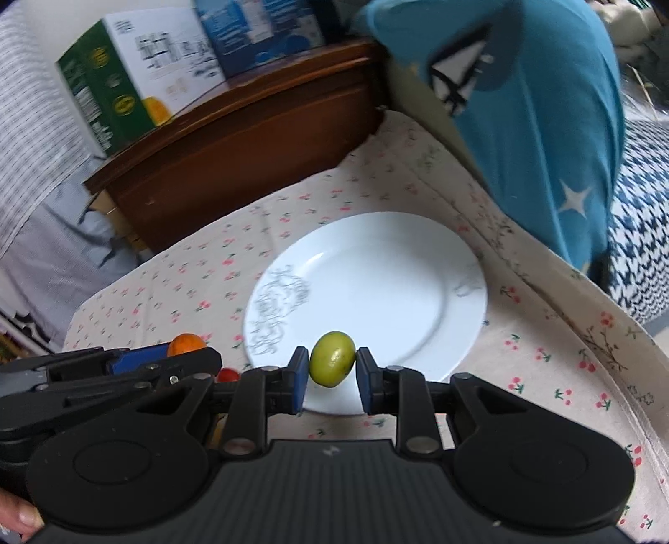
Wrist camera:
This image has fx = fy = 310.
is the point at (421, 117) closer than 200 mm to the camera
No.
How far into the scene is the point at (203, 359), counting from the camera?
Depth: 16.1 cm.
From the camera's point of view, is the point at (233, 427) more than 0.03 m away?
Yes.
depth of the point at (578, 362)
About 15.4 cm.
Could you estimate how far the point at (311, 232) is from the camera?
Estimated at 34.7 cm.
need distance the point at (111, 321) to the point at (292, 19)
About 57.2 cm apart.
